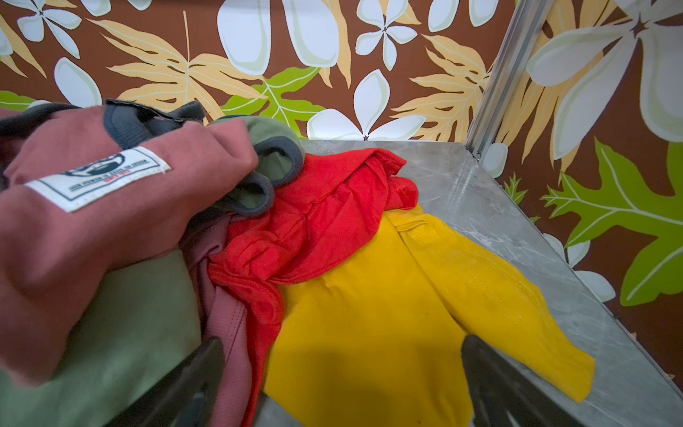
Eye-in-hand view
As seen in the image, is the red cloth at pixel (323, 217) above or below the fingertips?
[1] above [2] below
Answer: 1
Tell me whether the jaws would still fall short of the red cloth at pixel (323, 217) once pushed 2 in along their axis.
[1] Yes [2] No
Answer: 1
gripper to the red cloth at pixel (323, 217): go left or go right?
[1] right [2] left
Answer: 2
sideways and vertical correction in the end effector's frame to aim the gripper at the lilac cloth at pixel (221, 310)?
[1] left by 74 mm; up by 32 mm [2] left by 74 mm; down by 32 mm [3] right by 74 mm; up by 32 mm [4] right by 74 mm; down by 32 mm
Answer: 2
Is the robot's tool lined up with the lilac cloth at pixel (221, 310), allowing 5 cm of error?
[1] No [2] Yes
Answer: 1
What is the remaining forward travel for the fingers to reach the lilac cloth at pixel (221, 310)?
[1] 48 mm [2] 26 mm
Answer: 1
